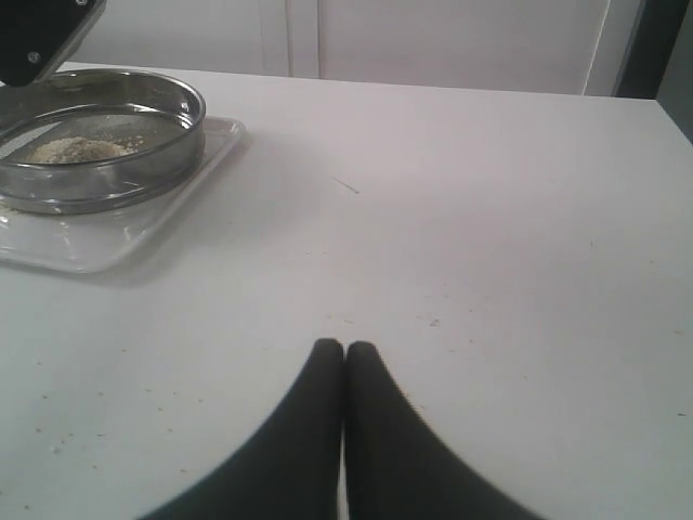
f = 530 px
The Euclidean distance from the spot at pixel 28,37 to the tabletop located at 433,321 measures 30.7 cm.
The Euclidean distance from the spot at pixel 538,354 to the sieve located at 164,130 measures 42.0 cm.
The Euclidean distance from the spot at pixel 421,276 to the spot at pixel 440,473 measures 32.0 cm.
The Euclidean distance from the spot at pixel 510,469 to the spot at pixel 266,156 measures 37.1 cm.
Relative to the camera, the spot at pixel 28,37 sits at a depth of 32.7 cm.
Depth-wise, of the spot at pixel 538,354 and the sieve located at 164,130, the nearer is the spot at pixel 538,354.
